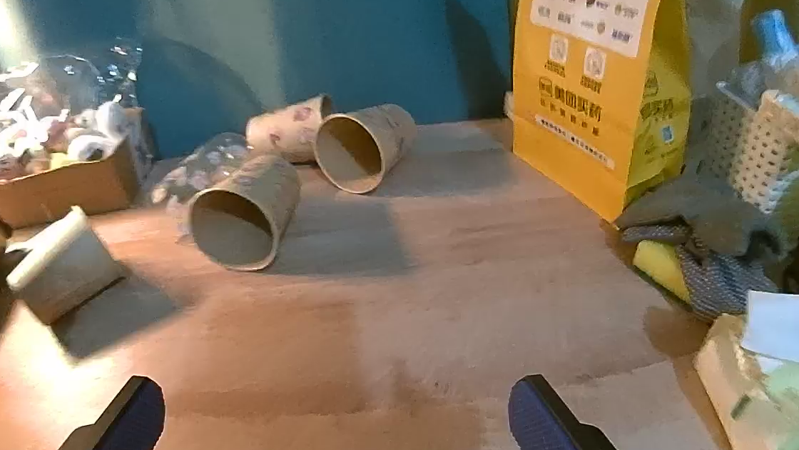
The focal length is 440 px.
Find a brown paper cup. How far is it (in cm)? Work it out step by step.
Location: (360, 147)
Edges: (329, 179), (391, 104)
Size in the image = sqrt((391 - 329)**2 + (179 - 104)**2) = 97 px
Real size ~ 9.2 cm
Distance = focal length * real size / size in the image = 440 * 9.2 / 97 = 41.7 cm
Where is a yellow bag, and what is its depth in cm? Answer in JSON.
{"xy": [601, 96], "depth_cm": 26.3}
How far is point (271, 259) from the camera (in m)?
0.317
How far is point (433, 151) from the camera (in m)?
0.431
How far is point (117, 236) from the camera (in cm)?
38.6
